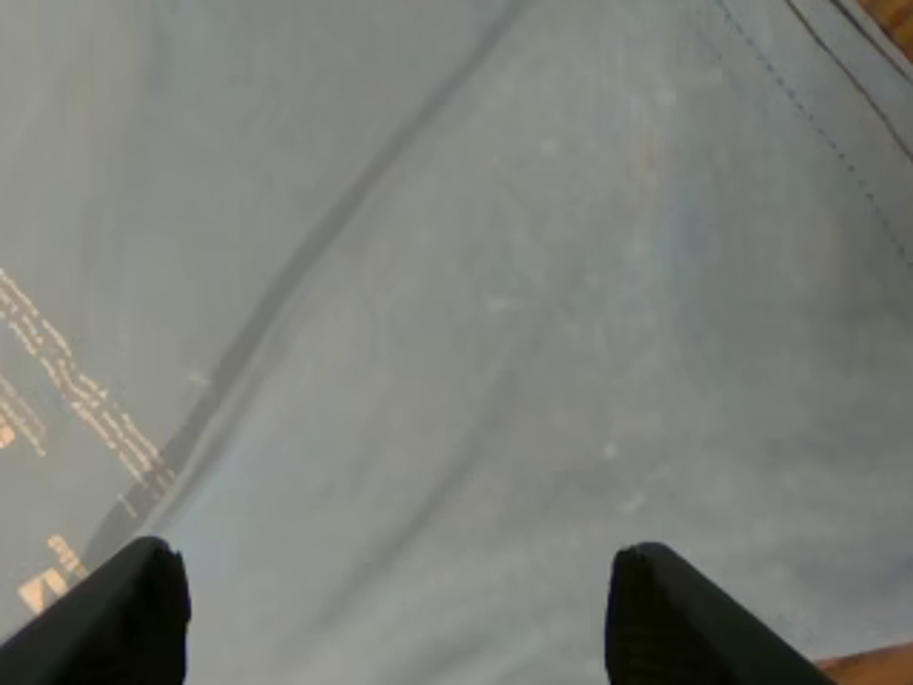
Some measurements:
* **jaw tip to the fabric near 335,201 distance:** 14.5 centimeters.
